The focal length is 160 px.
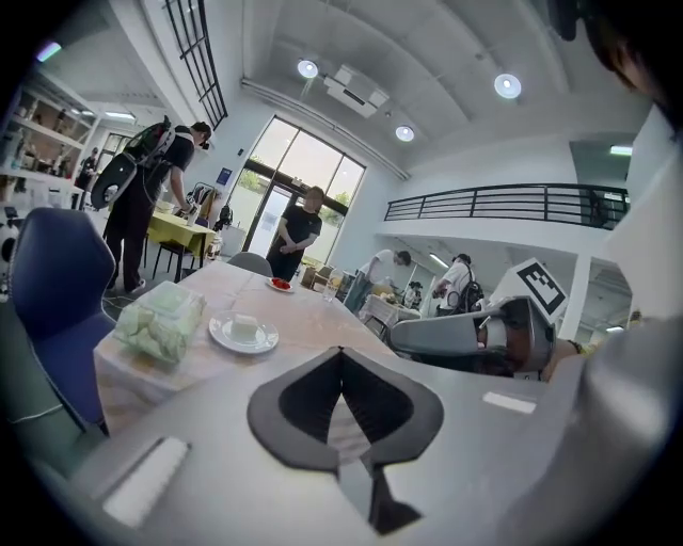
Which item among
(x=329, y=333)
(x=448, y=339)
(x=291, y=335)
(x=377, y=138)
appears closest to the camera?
(x=448, y=339)

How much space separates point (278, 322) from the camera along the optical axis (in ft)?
1.346

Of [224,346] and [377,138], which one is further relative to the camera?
[377,138]

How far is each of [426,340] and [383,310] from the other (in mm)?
2223

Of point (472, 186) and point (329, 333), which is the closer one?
point (329, 333)

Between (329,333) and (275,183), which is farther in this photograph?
(275,183)

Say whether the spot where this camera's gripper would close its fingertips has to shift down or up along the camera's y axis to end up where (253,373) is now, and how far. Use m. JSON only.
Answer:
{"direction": "down", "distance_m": 0.111}

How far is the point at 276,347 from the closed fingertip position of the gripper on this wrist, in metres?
0.269

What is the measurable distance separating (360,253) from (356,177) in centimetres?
250.4

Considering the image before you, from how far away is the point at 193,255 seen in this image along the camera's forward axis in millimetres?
1444

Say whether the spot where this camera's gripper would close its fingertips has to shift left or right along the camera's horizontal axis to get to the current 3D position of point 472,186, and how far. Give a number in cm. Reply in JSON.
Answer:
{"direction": "right", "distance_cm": 299.6}

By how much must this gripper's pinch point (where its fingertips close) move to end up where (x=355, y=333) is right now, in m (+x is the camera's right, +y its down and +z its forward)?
(0.043, 0.171, 0.439)

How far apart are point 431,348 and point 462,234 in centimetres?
373.9

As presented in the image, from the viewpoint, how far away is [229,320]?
31.0 centimetres

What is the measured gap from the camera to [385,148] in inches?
172.23

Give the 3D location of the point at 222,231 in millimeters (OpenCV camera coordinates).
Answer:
(-2932, -953, 3390)

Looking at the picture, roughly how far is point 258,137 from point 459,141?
5.561m

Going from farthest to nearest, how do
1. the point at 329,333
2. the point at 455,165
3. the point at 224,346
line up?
the point at 455,165 > the point at 329,333 > the point at 224,346

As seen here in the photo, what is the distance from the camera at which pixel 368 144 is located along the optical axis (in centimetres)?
410.5

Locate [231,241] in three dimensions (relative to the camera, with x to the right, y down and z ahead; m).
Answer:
(-2.762, -0.726, 3.540)

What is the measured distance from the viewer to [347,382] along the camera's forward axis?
0.092m

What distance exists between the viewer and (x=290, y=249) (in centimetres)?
149.5

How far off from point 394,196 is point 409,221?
5.136 ft

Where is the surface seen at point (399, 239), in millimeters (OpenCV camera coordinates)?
(2052, -1101, 5444)

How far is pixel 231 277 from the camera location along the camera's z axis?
541mm

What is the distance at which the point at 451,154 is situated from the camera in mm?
3448

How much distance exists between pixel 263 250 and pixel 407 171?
5.372 metres
